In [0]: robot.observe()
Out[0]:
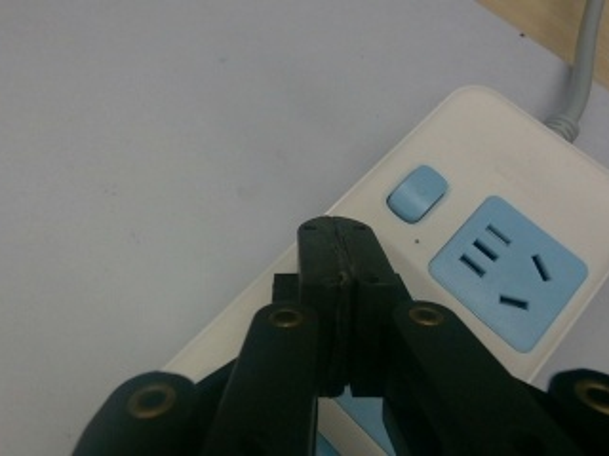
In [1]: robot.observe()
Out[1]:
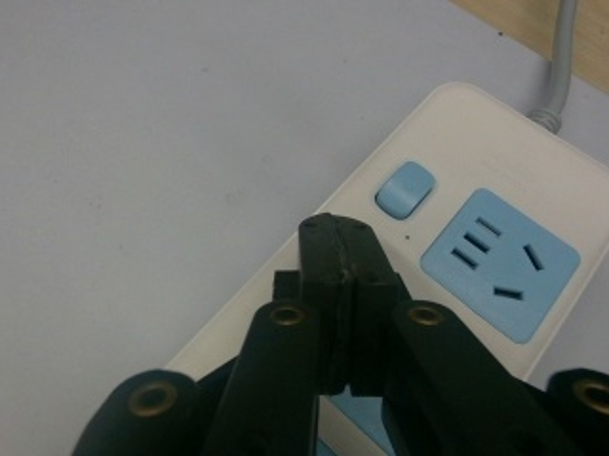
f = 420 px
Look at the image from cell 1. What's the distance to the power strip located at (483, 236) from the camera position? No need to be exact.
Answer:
12 centimetres, roughly.
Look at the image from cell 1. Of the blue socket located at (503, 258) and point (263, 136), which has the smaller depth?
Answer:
The blue socket located at (503, 258) is in front.
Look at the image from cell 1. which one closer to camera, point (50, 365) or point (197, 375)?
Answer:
Closer: point (197, 375)
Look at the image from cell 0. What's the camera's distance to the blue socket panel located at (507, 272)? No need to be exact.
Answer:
Estimated at 11 centimetres.
